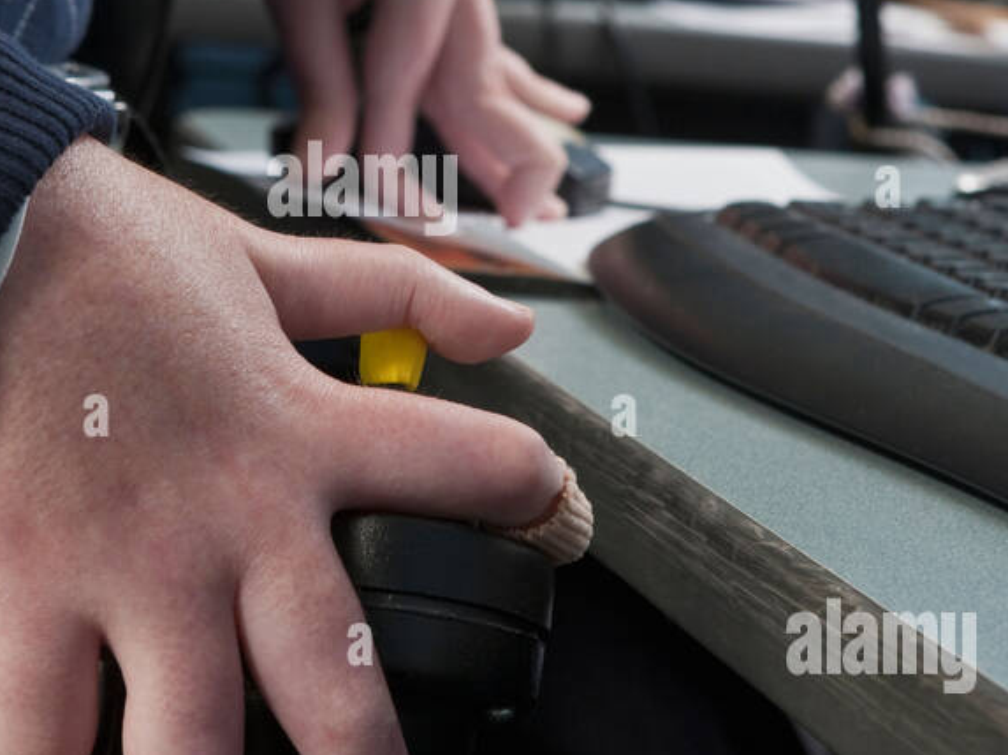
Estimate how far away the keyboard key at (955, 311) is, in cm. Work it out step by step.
Endpoints: (924, 325), (991, 301)
Actual size ~ 2.0 cm
Apparent size = sqrt((991 - 924)**2 + (325 - 301)**2) = 71 px
Focal length ~ 2170 px
Distance from the camera = focal length * actual size / apparent size = 2170 * 2.0 / 71 = 61.1 cm
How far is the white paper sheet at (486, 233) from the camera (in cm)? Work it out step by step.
Endpoints: (217, 189), (827, 189)
Actual size ~ 28.0 cm
Apparent size = 827 - 217 = 610 px
Distance from the camera = focal length * actual size / apparent size = 2170 * 28.0 / 610 = 99.6 cm
